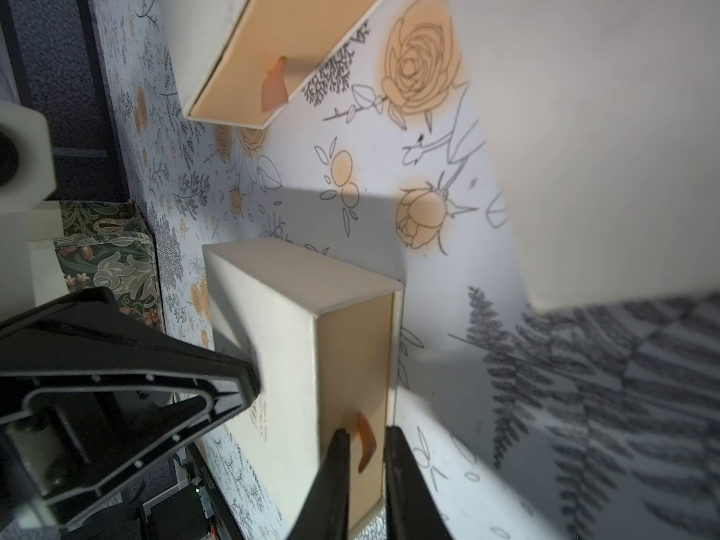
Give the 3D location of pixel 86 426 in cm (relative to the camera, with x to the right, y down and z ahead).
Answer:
(-9.8, 5.2, 10.9)

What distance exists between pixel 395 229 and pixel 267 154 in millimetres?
87

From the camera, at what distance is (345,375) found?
91 mm

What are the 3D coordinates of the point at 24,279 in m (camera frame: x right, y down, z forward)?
(-0.130, 0.003, 0.119)

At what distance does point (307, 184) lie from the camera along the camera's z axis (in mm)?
130

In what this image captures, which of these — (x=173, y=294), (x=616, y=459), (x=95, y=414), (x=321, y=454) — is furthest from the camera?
(x=173, y=294)

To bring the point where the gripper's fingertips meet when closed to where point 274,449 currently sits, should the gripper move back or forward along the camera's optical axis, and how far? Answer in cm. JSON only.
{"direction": "forward", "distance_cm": 2.0}

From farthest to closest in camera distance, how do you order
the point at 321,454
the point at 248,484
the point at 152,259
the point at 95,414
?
the point at 152,259 > the point at 248,484 > the point at 95,414 > the point at 321,454

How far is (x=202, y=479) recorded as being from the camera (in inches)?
15.59

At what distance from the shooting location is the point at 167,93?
0.253 metres

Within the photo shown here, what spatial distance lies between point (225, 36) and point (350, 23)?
0.124 feet

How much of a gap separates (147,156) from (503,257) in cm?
40.0

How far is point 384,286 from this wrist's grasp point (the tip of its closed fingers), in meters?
0.047

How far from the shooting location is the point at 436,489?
0.105 m

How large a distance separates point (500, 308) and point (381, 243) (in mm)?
43

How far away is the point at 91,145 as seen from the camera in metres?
0.491

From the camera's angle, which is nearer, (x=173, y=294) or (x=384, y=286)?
(x=384, y=286)

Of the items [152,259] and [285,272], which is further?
[152,259]

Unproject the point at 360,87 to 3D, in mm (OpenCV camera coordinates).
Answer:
(0, -56, 100)

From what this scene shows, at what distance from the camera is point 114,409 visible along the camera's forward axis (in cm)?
11.8

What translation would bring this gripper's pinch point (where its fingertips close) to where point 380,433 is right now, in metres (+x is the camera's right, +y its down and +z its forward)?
(0.006, 0.004, 0.015)

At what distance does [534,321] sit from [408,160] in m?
0.054

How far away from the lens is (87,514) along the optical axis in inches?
4.31

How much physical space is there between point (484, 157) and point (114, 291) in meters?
0.474

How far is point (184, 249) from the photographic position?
296 millimetres

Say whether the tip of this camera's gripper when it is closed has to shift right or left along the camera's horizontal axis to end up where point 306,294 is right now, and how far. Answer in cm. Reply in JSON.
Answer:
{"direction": "left", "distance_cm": 1.8}

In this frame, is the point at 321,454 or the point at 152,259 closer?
the point at 321,454
